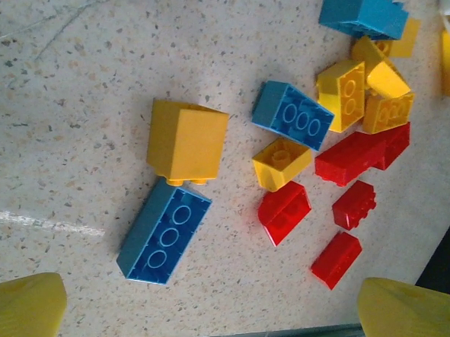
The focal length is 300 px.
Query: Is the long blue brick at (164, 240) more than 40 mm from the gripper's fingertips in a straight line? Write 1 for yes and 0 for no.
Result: 1
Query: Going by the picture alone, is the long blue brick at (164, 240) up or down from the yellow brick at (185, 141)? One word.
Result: Down
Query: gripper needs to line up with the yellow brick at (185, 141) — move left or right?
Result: Left
